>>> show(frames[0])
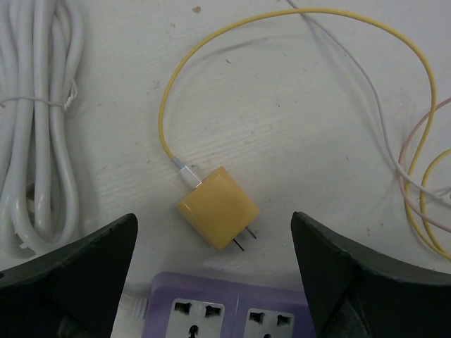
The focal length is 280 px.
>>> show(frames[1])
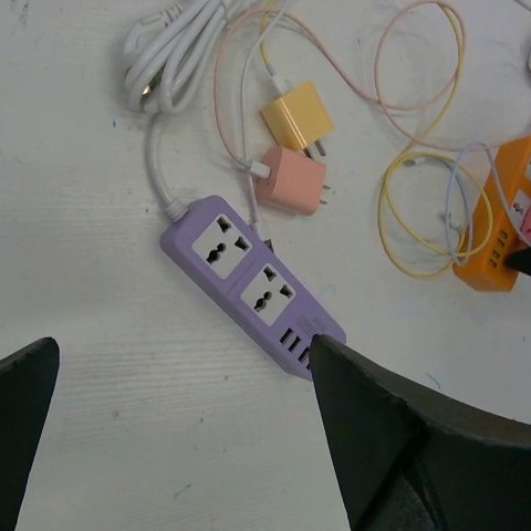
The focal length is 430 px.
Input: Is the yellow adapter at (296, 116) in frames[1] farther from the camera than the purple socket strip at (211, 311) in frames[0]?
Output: yes
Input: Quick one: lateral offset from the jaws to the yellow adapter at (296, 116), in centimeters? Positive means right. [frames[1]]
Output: 7.5
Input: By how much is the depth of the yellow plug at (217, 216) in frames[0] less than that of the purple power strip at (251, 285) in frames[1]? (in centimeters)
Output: 12.3
